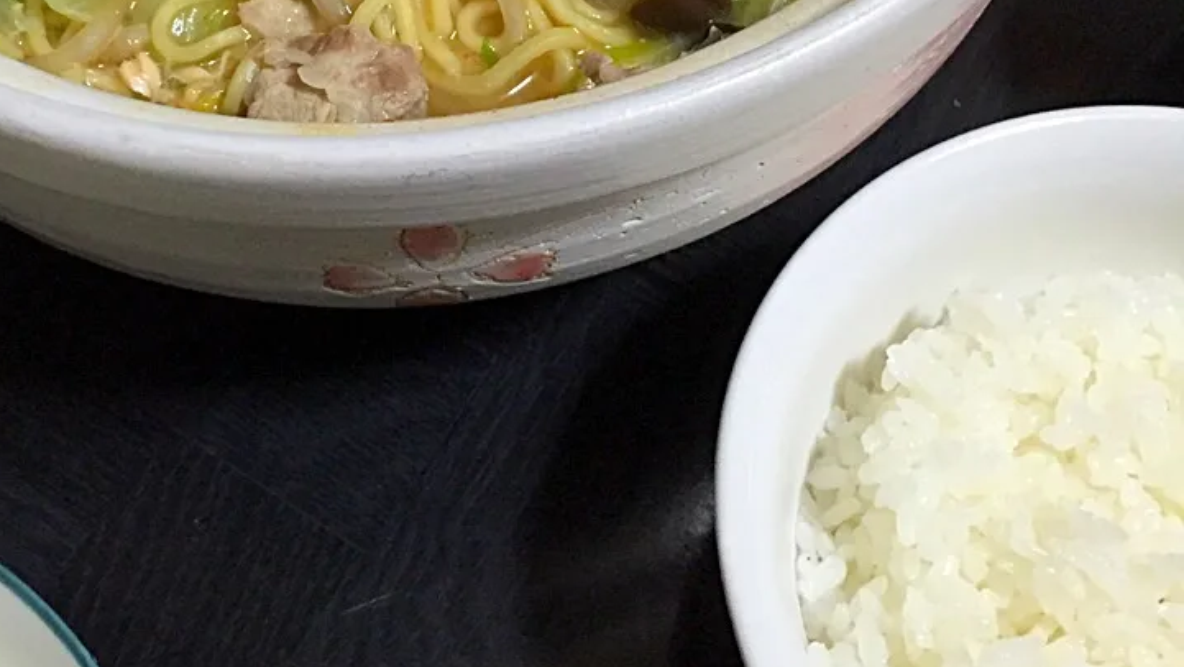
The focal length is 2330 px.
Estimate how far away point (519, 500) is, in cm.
43.2
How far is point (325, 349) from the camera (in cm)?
45.2
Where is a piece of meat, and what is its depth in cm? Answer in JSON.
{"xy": [339, 79], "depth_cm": 39.8}
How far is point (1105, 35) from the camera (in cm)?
48.4
